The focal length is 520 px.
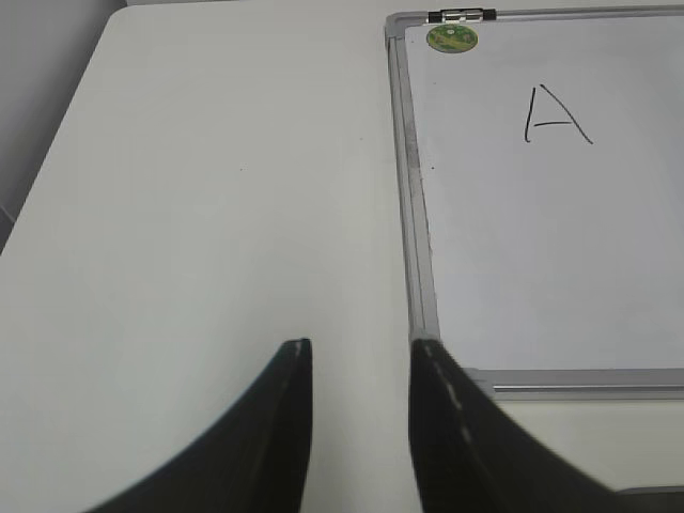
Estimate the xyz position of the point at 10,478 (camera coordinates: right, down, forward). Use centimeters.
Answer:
(-20.5, 14.8, 32.6)

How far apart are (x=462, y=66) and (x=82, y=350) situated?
43.8 centimetres

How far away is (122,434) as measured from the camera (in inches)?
13.40

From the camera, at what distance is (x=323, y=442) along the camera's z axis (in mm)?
332

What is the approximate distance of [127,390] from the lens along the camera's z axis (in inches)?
14.10

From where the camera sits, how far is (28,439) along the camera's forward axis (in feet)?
1.12

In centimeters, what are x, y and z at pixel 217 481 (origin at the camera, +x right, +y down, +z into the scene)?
(-1.6, 3.1, 6.8)

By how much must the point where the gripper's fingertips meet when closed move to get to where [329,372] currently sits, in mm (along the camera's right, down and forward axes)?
(-11, 56, 240)

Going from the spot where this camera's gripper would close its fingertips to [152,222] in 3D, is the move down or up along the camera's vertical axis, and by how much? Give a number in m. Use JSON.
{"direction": "up", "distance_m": 0.049}

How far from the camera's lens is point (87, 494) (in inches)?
12.57

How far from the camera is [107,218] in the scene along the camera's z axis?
45.2cm

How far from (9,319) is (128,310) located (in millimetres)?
89

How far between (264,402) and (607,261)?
37.4 cm

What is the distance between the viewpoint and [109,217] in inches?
17.80

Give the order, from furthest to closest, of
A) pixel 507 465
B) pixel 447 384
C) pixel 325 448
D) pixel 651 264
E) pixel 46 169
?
1. pixel 46 169
2. pixel 651 264
3. pixel 325 448
4. pixel 447 384
5. pixel 507 465

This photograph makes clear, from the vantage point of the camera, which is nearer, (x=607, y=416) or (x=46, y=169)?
(x=607, y=416)

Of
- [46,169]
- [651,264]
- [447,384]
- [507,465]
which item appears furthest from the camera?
[46,169]

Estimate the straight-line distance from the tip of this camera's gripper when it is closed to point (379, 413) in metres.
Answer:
0.24

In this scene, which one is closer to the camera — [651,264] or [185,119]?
[651,264]

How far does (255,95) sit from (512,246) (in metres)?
0.30

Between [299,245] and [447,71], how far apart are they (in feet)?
0.85

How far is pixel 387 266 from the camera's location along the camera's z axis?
410mm

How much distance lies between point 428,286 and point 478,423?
1.019ft

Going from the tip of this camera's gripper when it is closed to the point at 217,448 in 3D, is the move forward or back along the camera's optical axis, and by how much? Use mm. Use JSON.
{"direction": "back", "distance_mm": 43}

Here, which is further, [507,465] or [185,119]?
[185,119]

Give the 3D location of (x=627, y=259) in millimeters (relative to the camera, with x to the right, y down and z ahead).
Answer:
(215, 15, 399)

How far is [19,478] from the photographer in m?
0.33
